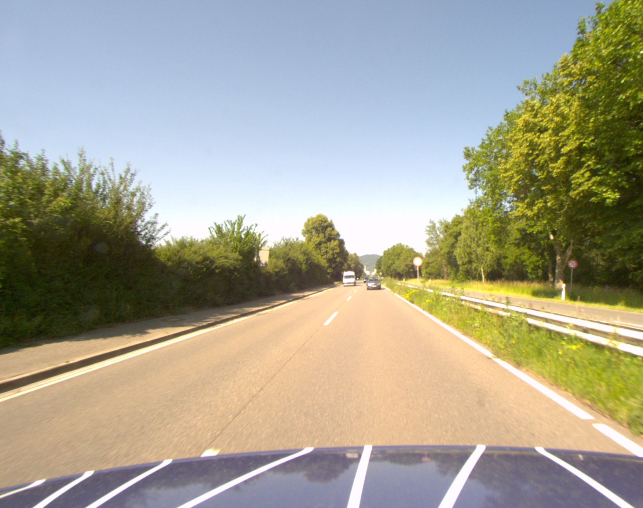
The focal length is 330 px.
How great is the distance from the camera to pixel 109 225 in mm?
11882

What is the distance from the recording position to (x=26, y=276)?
30.2 ft

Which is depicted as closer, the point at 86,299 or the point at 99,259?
the point at 86,299

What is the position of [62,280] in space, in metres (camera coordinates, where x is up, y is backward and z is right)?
(-0.80, -10.47, -7.11)

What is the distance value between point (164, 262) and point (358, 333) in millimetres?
10010

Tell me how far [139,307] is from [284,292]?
19873mm

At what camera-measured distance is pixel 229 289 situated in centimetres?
1967

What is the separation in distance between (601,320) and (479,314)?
7.82 m

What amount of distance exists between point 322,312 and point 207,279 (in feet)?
19.4

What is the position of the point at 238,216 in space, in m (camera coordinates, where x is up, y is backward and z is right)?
(2.35, -22.79, -5.11)

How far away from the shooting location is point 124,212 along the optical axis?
491 inches

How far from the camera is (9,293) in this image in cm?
899

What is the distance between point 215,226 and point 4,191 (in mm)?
14308

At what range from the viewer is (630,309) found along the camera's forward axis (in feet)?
50.6

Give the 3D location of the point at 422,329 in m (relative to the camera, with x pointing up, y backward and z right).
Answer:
(-2.38, -9.96, 3.19)

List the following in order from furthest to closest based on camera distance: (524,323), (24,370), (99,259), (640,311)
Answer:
(640,311), (99,259), (24,370), (524,323)

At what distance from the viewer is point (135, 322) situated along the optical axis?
12.5 meters

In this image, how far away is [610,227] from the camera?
50.4 ft

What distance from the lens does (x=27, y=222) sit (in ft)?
30.0

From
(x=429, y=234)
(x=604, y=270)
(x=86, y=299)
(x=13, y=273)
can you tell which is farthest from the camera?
(x=429, y=234)

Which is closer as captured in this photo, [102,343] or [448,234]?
[102,343]

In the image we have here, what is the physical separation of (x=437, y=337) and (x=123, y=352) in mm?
7701

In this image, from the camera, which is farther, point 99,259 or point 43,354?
point 99,259
